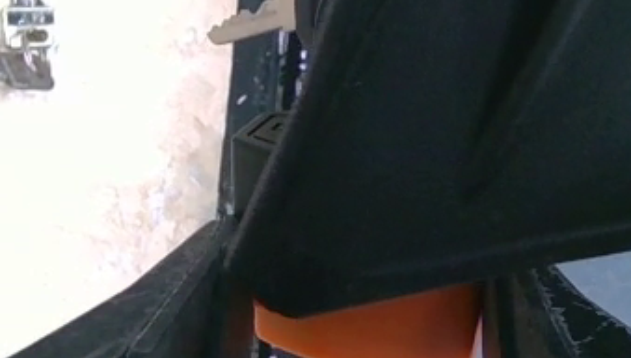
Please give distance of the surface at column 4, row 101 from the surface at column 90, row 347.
approximately 23.4cm

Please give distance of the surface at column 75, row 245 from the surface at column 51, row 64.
approximately 7.0cm

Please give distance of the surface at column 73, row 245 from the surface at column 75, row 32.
approximately 8.1cm

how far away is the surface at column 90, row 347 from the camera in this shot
approximately 9.1cm

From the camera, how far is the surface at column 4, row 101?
approximately 30.3cm

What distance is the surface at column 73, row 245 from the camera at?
approximately 32.3cm

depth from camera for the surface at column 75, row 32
approximately 31.7cm

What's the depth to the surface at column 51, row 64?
approximately 30.9cm

